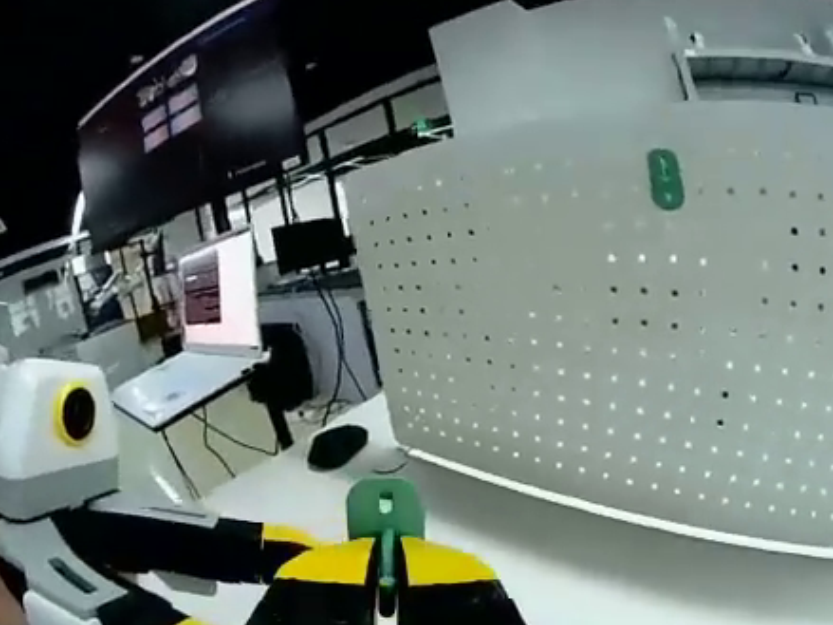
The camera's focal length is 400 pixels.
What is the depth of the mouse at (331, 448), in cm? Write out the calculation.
Real size ≈ 8.9 cm
Endpoints: (308, 454), (367, 440)
Size in the image = √((367 − 308)² + (454 − 440)²) = 61 px
Distance from the camera = focal length × real size / size in the image = 400 × 8.9 / 61 = 58.4 cm
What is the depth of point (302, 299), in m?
2.539
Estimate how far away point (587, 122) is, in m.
0.239
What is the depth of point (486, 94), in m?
2.346
